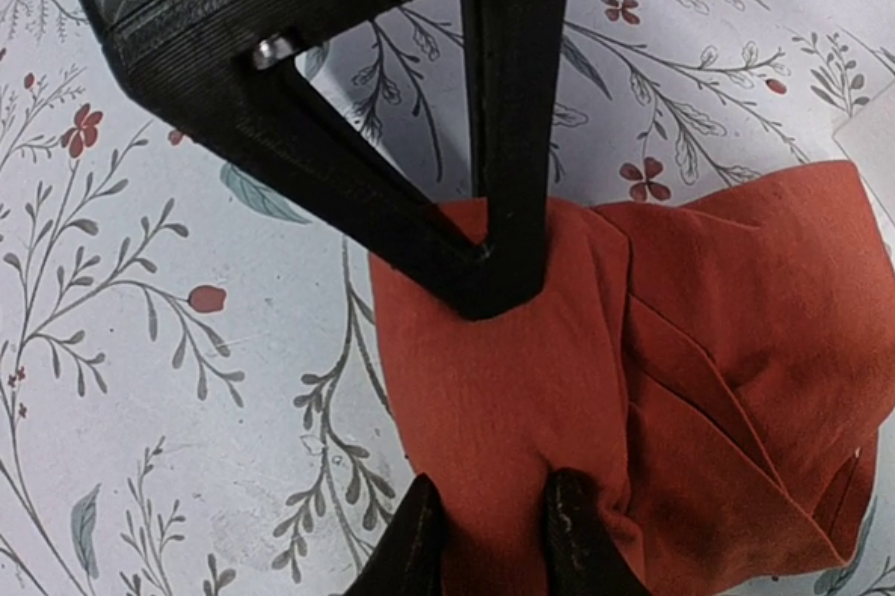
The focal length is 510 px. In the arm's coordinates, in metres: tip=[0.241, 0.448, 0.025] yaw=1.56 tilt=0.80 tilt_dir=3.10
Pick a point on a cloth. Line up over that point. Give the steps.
Cloth: at (705, 358)
Where the gripper would land: (491, 493)
Offset right in the picture ≈ 0.049 m
Offset up in the picture ≈ 0.026 m
Picture right, in the arm's axes = (cos(yaw), sin(yaw)) = (cos(1.56), sin(1.56)) = (0.011, 1.000)
Picture up, in the arm's axes = (-sin(yaw), cos(yaw)) = (-1.000, 0.011)
Move = offset right · picture right + offset up · picture up = 0.049 · (0.011, 1.000) + 0.026 · (-1.000, 0.011) = (-0.025, 0.049) m
Goal = tip + move = (0.241, 0.448) + (-0.025, 0.049) = (0.216, 0.497) m
Length of the move = √((-0.025)² + 0.049²) = 0.055 m
Lined up to begin with (within 0.02 m)? 0.055 ≥ 0.02, so no
